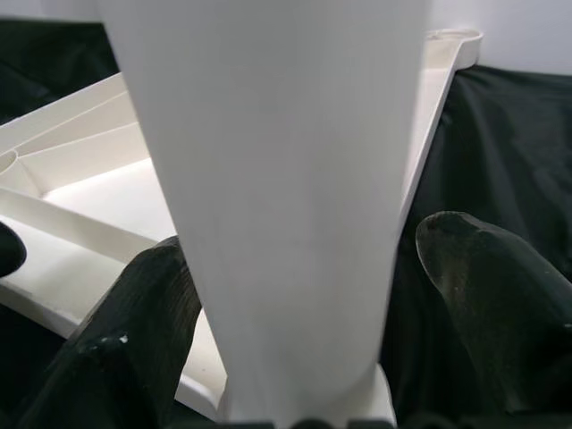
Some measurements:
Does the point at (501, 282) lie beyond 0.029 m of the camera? yes
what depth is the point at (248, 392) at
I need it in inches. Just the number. 3.3
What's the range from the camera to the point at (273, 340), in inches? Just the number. 2.6
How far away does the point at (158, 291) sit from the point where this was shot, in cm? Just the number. 6.9
